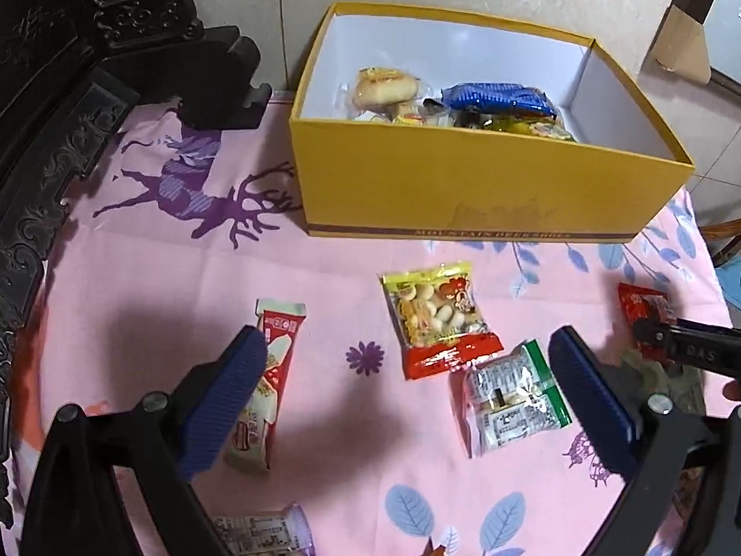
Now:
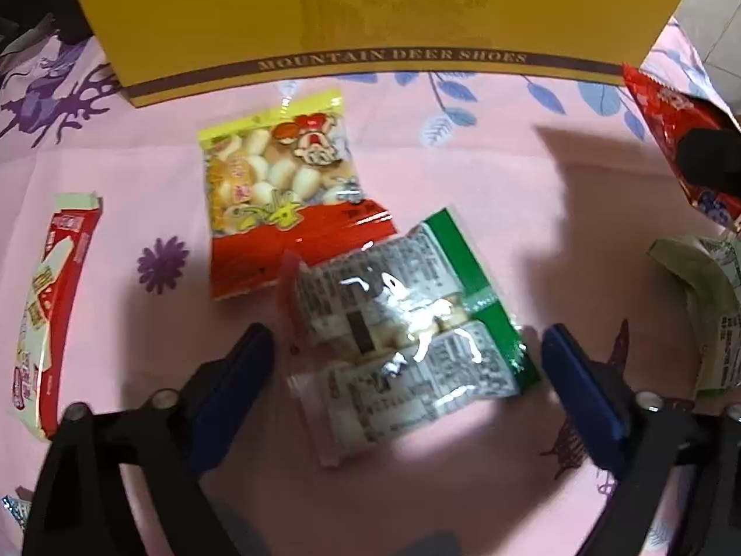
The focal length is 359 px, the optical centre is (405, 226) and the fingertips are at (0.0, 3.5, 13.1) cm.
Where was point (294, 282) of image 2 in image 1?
[471, 374]
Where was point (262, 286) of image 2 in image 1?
[438, 374]
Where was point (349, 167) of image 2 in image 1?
[478, 311]
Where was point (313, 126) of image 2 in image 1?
[460, 287]
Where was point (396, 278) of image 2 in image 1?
[515, 374]
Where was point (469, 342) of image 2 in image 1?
[542, 403]
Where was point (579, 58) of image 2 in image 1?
[601, 233]
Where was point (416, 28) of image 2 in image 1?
[514, 223]
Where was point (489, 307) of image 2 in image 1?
[551, 387]
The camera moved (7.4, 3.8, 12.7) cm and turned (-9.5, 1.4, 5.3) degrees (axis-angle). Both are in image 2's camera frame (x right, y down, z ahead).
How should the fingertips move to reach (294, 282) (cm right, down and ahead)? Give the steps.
In image 1: (471, 374)
Lens distortion: small
Without the rotation = (471, 374) rotated by (9.5, -1.4, -5.3) degrees = (469, 302)
Disparity in x = 469 - 294 = 175 px
Pixels from centre = 469 - 405 = 64 px
Depth = (focal length · move right - pixels from centre · move ahead) / disparity = (359 · 7.4 - 64 · 12.7) / 175 = (2656.6 - 812.8) / 175 = 1843.8 / 175 = 10.5 cm
Right of the camera = (x - centre x) · depth / focal length = (294 - 405) · 10.5 / 359 = -3.2 cm
Down from the camera = (y - centre y) · depth / focal length = (282 - 226) · 10.5 / 359 = 1.6 cm
Offset = (right, down, depth) - fingertips = (-3.2, 1.6, 10.5) - (0.0, 3.5, 13.1) = (-3.2, -1.9, -2.6) cm
Between the fingers? no
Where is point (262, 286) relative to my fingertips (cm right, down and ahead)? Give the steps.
In image 1: (438, 374)
Lens distortion: too large to triangulate
Depth by eye ≈ 11.6 cm
Right of the camera ≈ -4.9 cm
Down from the camera ≈ 2.1 cm
Offset = (right, down, depth) - fingertips = (-4.9, 2.1, 11.6) - (0.0, 3.5, 13.1) = (-4.9, -1.4, -1.5) cm
Between the fingers? maybe
